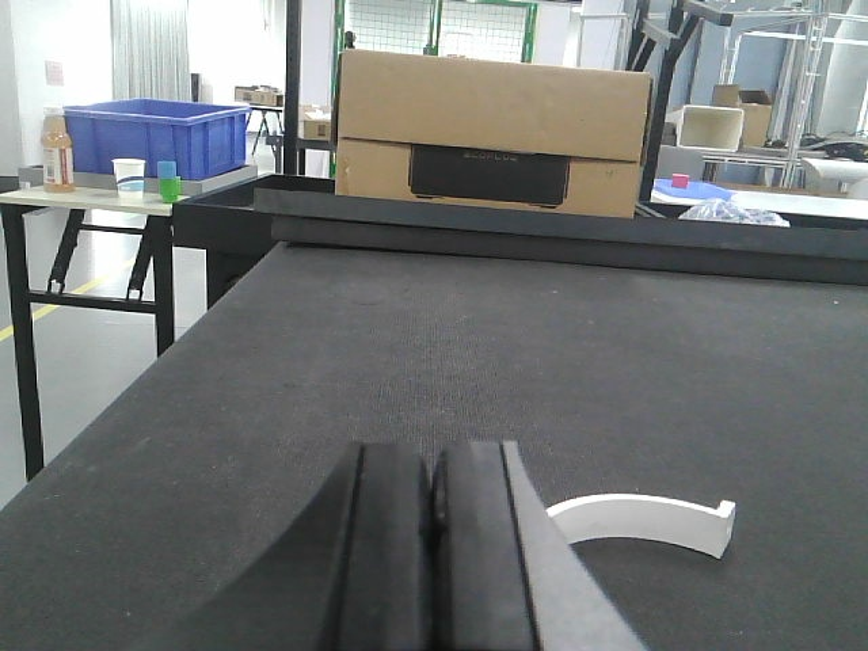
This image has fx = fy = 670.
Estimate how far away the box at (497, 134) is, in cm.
106.0
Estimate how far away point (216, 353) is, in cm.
60.2
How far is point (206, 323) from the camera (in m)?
0.67
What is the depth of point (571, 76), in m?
1.04
